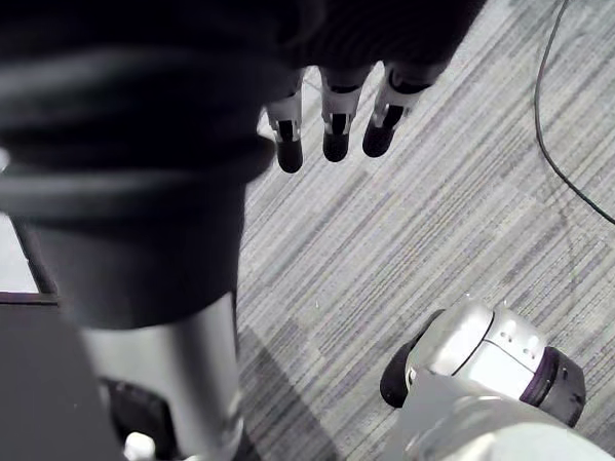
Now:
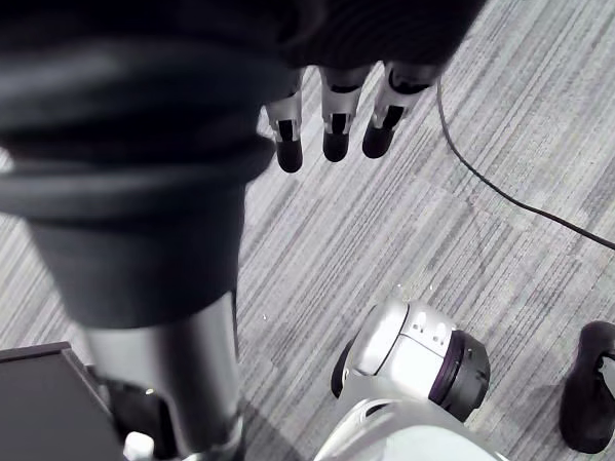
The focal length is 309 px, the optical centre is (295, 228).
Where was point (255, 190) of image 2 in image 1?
[322, 178]
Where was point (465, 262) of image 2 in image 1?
[549, 280]
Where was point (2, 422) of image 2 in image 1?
[81, 361]
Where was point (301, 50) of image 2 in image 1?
on the gripper
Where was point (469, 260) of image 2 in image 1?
[555, 278]
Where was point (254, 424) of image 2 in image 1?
[293, 410]
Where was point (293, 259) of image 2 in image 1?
[353, 252]
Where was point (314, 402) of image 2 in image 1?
[359, 400]
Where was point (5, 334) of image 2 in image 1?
hidden
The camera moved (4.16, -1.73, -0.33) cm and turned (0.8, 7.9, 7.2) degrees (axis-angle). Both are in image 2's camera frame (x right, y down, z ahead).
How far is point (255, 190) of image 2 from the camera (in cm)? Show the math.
Match in image 1: (322, 178)
Lens distortion: small
Corrected for the turn = (322, 178) rotated by (-0.8, -7.9, -7.2) degrees = (273, 182)
Disparity in x = 273 - 255 = 18 px
Pixels from centre = 273 - 295 = -22 px
Depth = (focal length * move right - pixels from centre * move ahead) / disparity = (309 * 4.16 - (-22) * (-0.33)) / 18 = (1285.44 - 7.26) / 18 = 1278.18 / 18 = 71.0 cm
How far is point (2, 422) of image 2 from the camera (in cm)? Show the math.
Match in image 1: (81, 361)
Lens distortion: too large to triangulate
Depth by eye: about 33.1 cm
